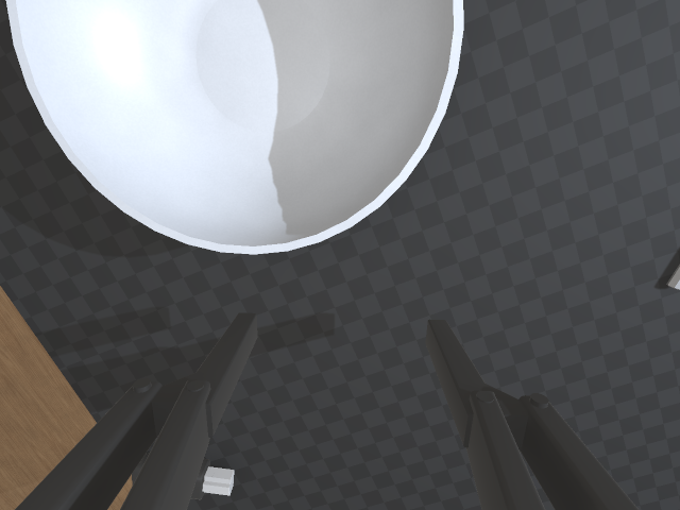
How far does the camera sit from the bowl located at x=241, y=107?
Options: 16.2 cm | 9.1 cm
16.2 cm
Determine the additional camera distance of the surface at x=306, y=443 over the surface at x=9, y=167.
Options: 4.1 cm | 2.0 cm
4.1 cm
Which is nearest the camera out of the surface at x=515, y=256 and the surface at x=376, y=503?
Options: the surface at x=515, y=256 | the surface at x=376, y=503
the surface at x=515, y=256
What's the extra depth of the surface at x=439, y=449 beyond the surface at x=588, y=123?
Options: 8.3 cm | 5.2 cm | 3.3 cm | 2.1 cm
5.2 cm
How far is the bowl located at x=241, y=107 away from the surface at x=9, y=167?
Options: 11.4 cm | 5.9 cm | 21.9 cm
11.4 cm
Depth to the surface at x=584, y=152, please.
Options: 16.7 cm | 30.1 cm
16.7 cm
Determine the distance from the surface at x=439, y=449 to the surface at x=588, y=123.
Options: 9.2 cm | 4.7 cm | 18.0 cm
18.0 cm
